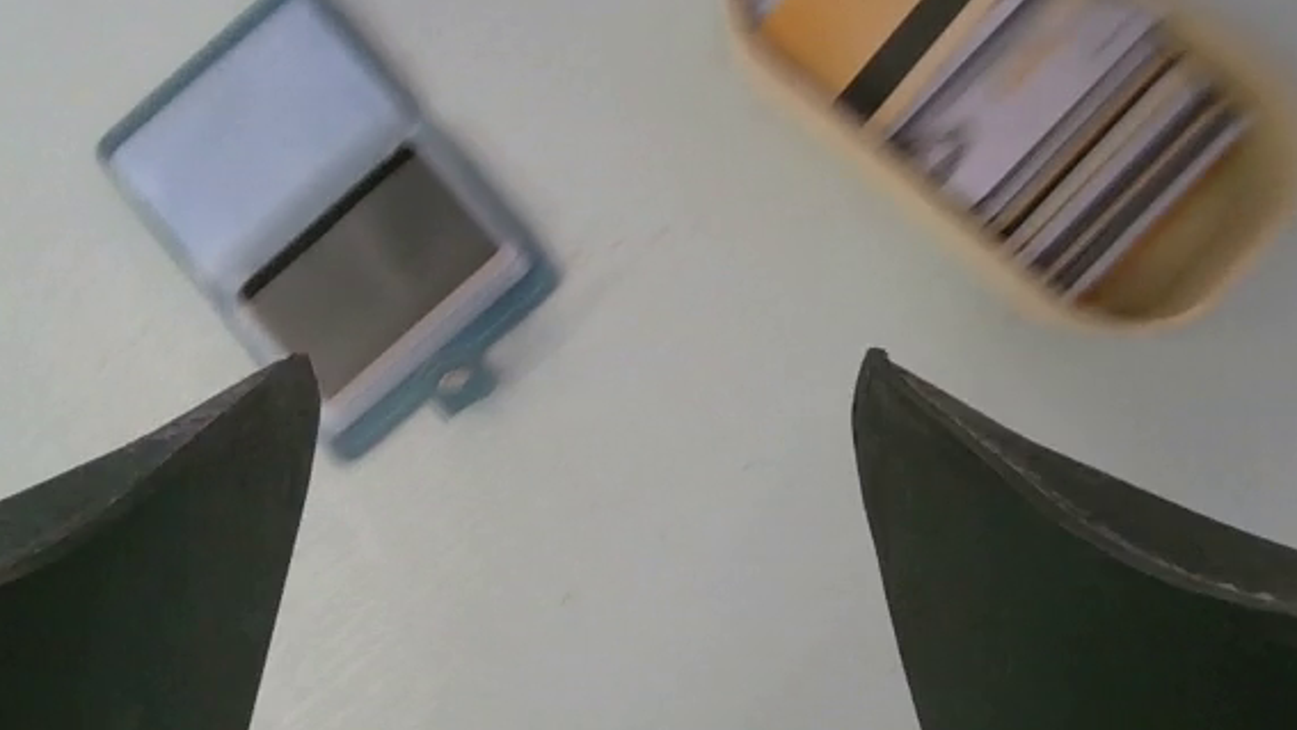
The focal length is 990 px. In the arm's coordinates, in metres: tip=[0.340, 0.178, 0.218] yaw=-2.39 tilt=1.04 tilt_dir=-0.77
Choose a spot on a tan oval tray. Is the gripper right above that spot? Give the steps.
Tan oval tray: at (1186, 264)
Going straight down, the gripper lands at: (632, 402)
Gap right in the image ≈ 0.175 m
Gap up in the image ≈ 0.042 m
Image right, in the arm's axes = (cos(yaw), sin(yaw)) = (cos(-2.39), sin(-2.39)) = (-0.731, -0.683)
Image up, in the arm's axes = (-sin(yaw), cos(yaw)) = (0.683, -0.731)
Move = gap right * image right + gap up * image up = 0.175 * (-0.731, -0.683) + 0.042 * (0.683, -0.731) = (-0.099, -0.150) m
New position = tip + move = (0.340, 0.178) + (-0.099, -0.150) = (0.241, 0.028) m
Length of the move = sqrt((-0.099)^2 + (-0.150)^2) = 0.180 m
Lined up (within 0.02 m)? 0.180 >= 0.02, so no
